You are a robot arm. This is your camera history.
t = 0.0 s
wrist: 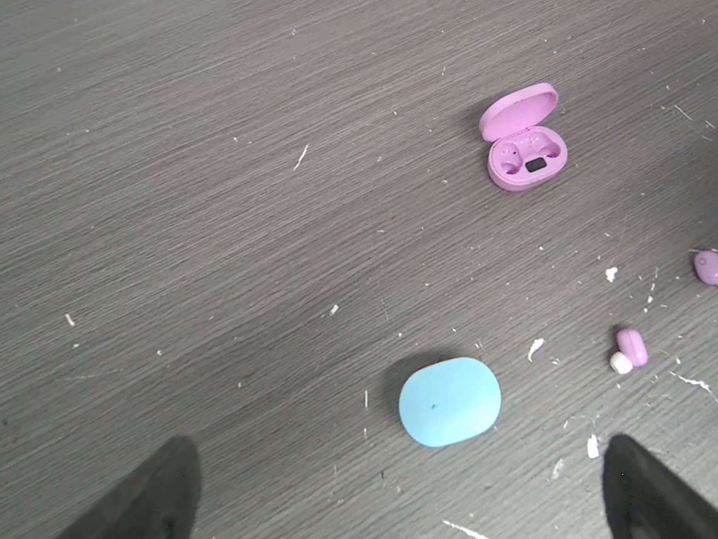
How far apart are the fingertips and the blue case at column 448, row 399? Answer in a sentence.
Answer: From the fingertips, the distance to the blue case at column 448, row 399 comes to 14.8cm.
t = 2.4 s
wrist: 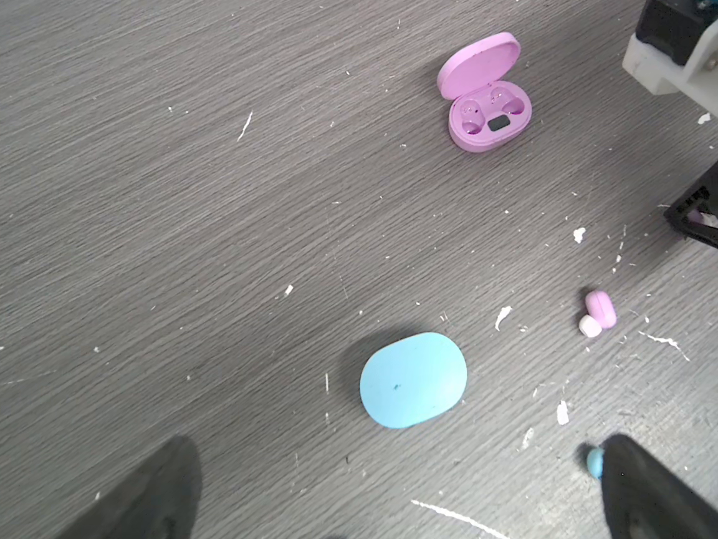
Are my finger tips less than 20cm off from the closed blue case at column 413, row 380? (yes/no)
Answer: yes
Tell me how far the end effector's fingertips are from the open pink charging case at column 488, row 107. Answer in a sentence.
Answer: The Euclidean distance from the gripper fingertips to the open pink charging case at column 488, row 107 is 23.7cm.
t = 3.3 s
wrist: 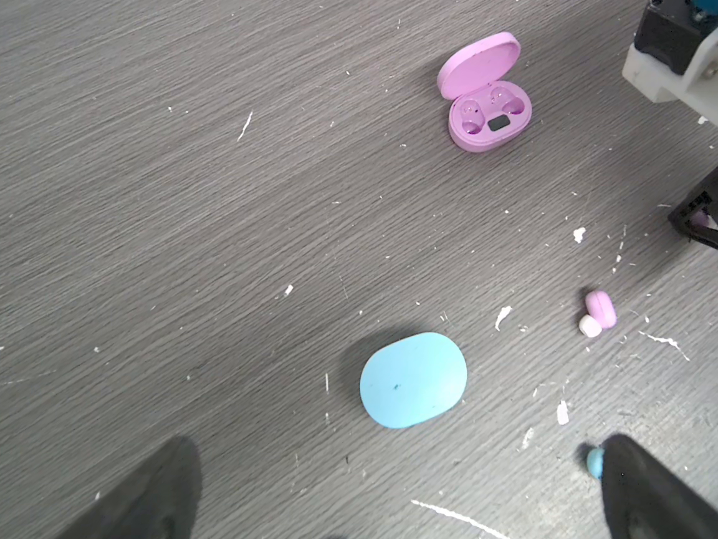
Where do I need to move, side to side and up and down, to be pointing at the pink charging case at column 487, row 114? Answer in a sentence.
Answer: Pointing the fingers straight at the pink charging case at column 487, row 114 calls for a shift of 6.5cm to the right and 2.3cm up.
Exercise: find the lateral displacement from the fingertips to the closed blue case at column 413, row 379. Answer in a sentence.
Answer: To line the gripper up with the closed blue case at column 413, row 379, it needs to move 1.1cm to the right.
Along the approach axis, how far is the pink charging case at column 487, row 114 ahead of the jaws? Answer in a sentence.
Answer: To be level with the pink charging case at column 487, row 114, the gripper must still advance 22.2cm.
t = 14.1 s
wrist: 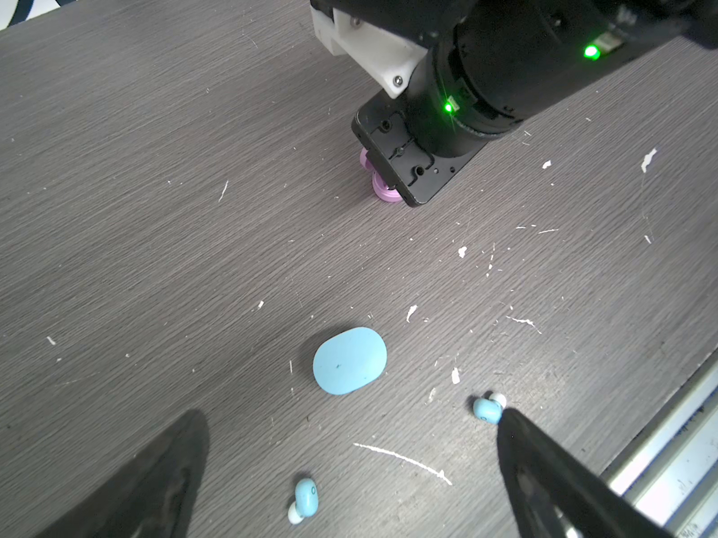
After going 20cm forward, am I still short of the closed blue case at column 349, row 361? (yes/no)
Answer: no
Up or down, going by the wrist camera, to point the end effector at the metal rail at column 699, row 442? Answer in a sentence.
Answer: To aim directly at the metal rail at column 699, row 442, the end effector must shift, in its own camera frame, down.
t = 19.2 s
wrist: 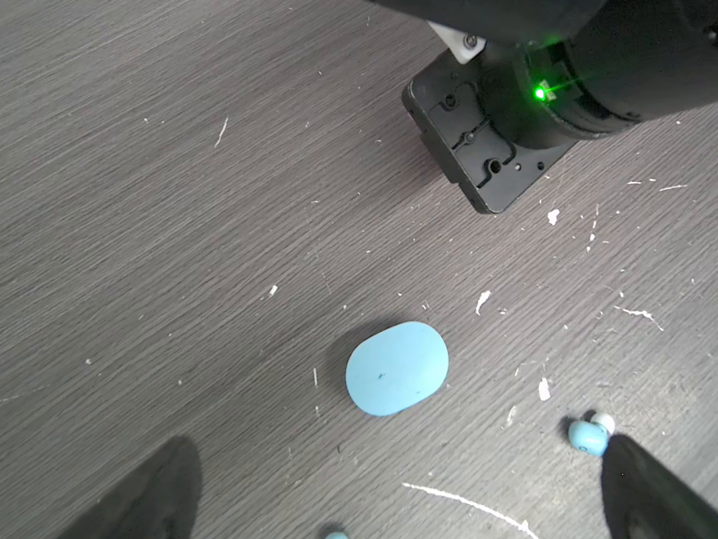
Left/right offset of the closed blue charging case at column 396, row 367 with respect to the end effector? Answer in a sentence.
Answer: The sideways correction needed to align the end effector with the closed blue charging case at column 396, row 367 is 0.3cm to the right.
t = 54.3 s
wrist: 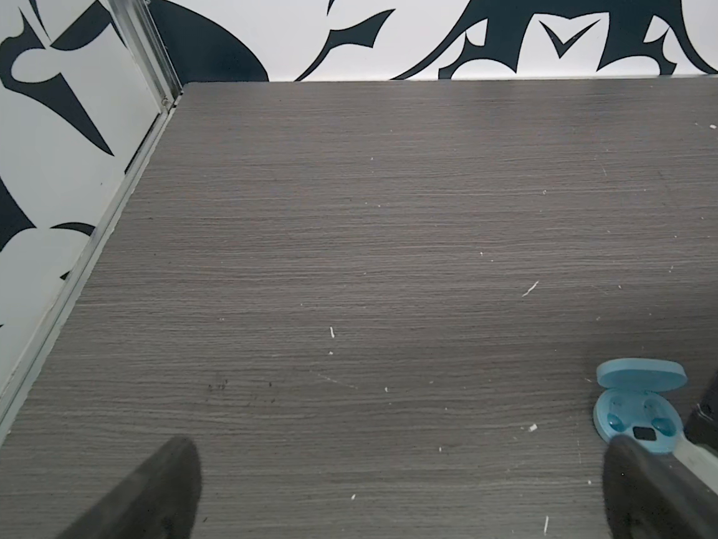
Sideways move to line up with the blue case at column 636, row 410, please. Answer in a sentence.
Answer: The horizontal offset in the image from the tool tip to the blue case at column 636, row 410 is 17.8cm to the right.
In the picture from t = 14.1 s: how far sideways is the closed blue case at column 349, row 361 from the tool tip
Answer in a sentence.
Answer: For the fingers to line up with the closed blue case at column 349, row 361, the hand should shift 0.2cm to the right.
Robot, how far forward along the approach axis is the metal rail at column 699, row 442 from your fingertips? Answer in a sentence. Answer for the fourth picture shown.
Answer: Projected onto the approach axis, the distance from the fingertips to the metal rail at column 699, row 442 comes to 9.0cm.
